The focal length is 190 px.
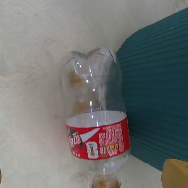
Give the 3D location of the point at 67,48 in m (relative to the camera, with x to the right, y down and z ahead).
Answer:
(-0.029, -0.050, 0.209)

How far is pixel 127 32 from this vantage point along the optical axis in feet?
0.830

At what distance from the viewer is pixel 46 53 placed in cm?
19.7

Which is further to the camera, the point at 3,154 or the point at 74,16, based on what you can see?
the point at 74,16

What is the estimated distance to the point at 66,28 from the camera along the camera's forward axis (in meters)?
0.208

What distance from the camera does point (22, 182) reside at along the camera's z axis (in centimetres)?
18.6

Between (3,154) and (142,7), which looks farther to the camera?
(142,7)

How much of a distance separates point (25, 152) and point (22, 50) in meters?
0.103

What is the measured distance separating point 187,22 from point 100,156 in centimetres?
13.9

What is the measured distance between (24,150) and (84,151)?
0.065m

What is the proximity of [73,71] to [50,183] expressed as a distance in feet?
0.409

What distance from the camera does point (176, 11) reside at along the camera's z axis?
0.999ft

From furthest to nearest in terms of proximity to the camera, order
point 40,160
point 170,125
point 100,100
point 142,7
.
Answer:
point 142,7 → point 40,160 → point 100,100 → point 170,125

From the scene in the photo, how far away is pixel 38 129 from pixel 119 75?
0.100 m

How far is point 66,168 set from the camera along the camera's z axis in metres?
0.212

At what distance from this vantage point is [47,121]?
19.9 centimetres

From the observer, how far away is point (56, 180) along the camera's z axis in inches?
8.10

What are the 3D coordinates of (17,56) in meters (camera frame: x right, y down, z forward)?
(-0.075, -0.037, 0.181)

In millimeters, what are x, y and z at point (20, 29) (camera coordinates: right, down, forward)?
(-72, -63, 182)

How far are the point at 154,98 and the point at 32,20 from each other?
0.457ft

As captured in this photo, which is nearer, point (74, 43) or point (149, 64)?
point (149, 64)

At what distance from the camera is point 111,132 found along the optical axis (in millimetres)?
167

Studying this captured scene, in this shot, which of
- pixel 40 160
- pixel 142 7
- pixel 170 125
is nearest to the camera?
pixel 170 125
